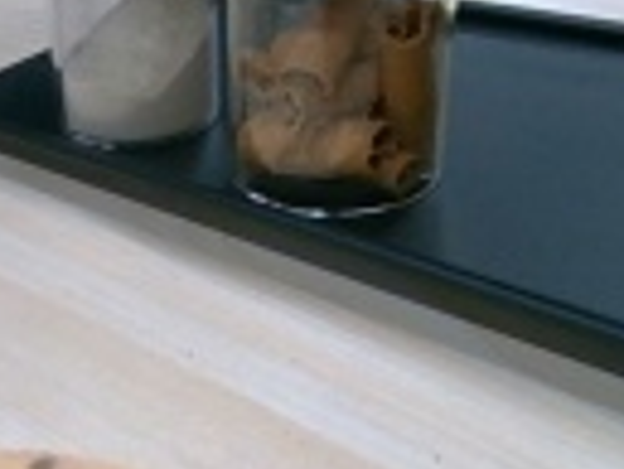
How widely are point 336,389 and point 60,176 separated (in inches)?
7.22

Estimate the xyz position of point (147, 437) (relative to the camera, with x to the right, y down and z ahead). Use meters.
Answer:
(-0.047, 0.059, 0.302)

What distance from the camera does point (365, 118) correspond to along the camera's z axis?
1.210 feet

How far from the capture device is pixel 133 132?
1.416ft

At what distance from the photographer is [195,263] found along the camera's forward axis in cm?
38.7

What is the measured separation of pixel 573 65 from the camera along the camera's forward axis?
528 millimetres

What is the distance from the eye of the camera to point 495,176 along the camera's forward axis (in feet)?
1.43

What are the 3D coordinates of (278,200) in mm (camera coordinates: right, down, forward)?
(-14, -12, 396)

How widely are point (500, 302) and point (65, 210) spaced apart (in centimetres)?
17.5

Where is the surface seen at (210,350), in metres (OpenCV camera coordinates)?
(-0.033, 0.037, 0.340)

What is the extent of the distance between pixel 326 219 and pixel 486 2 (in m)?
0.24

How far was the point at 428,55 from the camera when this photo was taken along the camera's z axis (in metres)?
0.37

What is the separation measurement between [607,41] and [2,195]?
29.3cm

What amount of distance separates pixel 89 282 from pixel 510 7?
300 mm

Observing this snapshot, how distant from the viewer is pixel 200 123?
0.45m

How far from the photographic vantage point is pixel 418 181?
405 mm

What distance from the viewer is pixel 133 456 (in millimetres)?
293
